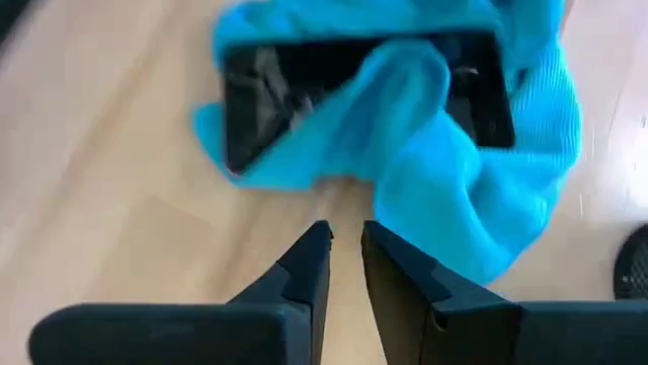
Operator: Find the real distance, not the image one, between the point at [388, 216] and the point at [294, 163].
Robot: 5.6 cm
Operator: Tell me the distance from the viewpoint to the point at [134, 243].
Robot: 17.4 cm
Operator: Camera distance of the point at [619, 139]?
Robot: 19.7 cm
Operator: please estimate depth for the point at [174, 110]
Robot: 18.6 cm
